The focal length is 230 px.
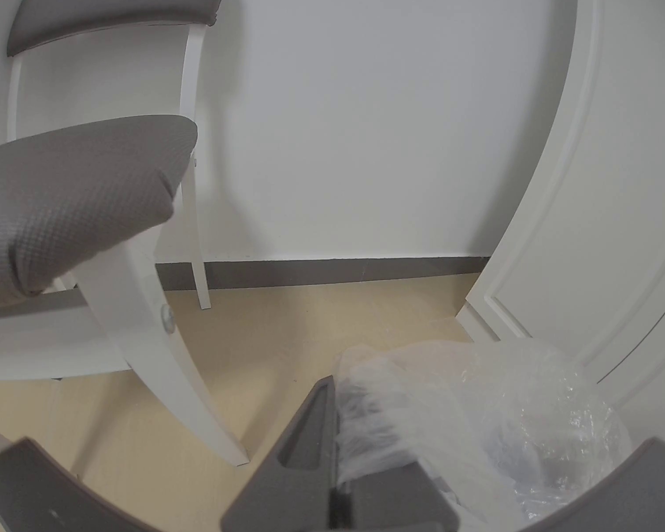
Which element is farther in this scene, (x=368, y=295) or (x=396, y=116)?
(x=368, y=295)

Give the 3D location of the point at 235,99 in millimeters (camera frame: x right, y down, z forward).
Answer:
(-184, -311, 351)

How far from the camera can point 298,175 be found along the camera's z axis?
48.2 centimetres

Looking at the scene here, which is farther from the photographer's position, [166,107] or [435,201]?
[435,201]

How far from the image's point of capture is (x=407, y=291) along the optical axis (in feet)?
2.437

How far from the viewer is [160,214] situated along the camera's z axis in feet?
0.203

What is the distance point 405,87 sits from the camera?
40.9 centimetres

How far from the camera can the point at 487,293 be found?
539 millimetres

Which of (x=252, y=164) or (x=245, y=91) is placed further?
(x=252, y=164)

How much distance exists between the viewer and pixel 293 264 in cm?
62.0

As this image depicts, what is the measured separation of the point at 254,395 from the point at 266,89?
1.920ft

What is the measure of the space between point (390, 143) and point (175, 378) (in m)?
0.564

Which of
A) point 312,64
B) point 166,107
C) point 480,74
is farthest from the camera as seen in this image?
point 480,74

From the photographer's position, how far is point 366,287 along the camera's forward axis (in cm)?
72.1

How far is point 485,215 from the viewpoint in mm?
719

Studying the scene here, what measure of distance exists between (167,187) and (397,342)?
592 mm

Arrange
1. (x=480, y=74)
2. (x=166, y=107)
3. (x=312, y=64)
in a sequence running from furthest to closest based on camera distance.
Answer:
(x=480, y=74) > (x=312, y=64) > (x=166, y=107)

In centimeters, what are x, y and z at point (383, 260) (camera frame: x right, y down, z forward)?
(16.1, -1.8, 70.9)

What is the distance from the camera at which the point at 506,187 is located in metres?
0.660

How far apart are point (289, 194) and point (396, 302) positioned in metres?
0.444

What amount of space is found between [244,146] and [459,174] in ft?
1.888

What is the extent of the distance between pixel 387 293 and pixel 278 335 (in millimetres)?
368

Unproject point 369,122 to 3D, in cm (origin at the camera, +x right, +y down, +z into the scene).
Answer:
(8.0, -31.4, 44.5)
